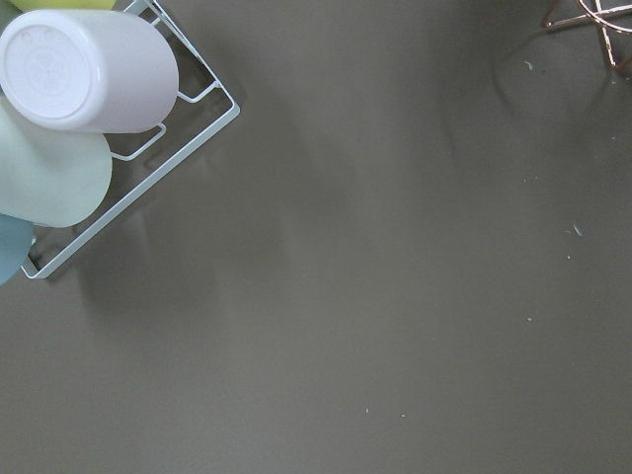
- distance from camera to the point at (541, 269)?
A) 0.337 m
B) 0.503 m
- A)
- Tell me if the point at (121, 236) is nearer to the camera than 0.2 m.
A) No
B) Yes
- A)
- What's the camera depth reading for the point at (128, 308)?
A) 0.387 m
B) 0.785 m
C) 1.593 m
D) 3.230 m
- A)
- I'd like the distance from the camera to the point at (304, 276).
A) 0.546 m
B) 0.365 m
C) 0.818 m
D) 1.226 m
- B)
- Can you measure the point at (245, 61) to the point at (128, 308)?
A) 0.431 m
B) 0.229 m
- B)
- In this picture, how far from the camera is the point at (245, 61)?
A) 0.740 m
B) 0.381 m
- B)
